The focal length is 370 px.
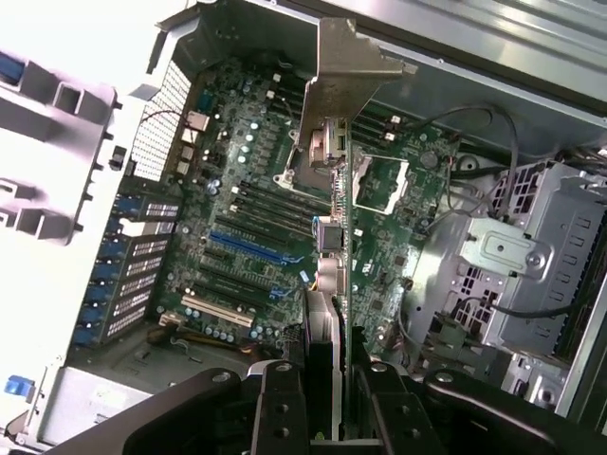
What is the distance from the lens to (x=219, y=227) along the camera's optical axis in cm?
44.1

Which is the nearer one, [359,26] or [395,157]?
[359,26]

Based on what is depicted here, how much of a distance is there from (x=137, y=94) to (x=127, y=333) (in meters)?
0.245

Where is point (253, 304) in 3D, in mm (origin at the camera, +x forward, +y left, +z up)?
(440, 57, -85)

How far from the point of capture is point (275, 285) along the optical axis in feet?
1.457

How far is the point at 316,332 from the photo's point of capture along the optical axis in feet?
0.431

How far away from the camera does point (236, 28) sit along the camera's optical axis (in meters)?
0.363

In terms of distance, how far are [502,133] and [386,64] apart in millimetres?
347

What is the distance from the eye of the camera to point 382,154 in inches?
17.23

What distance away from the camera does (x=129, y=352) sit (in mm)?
358

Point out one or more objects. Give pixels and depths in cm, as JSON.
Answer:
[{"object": "silver end bracket", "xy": [346, 81], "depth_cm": 10.9}, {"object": "drive cage", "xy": [517, 255], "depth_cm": 36.3}, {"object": "CPU socket", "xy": [379, 185], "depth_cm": 44.1}]

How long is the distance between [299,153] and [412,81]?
0.482 feet

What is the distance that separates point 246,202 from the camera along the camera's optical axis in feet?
1.436

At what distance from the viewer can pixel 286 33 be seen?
12.98 inches

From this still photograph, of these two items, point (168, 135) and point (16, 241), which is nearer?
point (168, 135)

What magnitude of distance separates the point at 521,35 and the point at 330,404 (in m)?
0.529

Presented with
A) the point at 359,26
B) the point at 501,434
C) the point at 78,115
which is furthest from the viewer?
the point at 78,115

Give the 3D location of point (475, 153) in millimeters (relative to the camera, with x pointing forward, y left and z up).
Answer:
(454, -211, 97)
